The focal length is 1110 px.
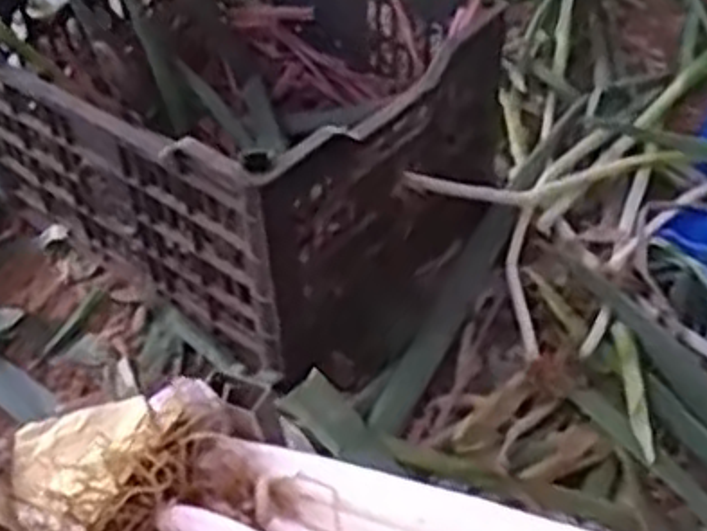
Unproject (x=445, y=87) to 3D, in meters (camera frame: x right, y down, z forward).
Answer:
(0.082, -0.160, 0.996)

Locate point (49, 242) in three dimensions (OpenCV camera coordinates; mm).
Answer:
(-322, -25, 1166)

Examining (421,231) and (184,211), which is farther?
(421,231)

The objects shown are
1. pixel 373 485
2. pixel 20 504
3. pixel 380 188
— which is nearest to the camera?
pixel 373 485

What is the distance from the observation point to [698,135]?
1.230 metres

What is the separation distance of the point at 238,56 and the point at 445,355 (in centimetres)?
42.0

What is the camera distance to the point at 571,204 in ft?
3.743

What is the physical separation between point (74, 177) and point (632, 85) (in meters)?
0.641

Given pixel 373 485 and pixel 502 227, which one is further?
pixel 502 227

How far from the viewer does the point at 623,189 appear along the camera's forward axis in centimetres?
116.1

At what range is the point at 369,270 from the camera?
41.12 inches

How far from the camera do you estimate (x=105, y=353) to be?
41.31 inches

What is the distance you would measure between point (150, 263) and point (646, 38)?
2.256 feet

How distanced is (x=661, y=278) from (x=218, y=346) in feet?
1.392

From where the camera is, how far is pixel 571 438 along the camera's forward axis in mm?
965

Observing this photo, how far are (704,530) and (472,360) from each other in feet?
0.798

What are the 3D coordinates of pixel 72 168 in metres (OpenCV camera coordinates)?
(-0.269, -0.093, 1.057)

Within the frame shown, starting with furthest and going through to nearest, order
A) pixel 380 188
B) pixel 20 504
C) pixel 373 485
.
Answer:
pixel 380 188 → pixel 20 504 → pixel 373 485

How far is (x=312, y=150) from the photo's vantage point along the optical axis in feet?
2.860

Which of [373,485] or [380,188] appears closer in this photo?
[373,485]

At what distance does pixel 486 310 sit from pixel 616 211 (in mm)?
191

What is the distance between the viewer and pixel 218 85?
1.189 meters

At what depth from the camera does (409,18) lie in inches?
42.91
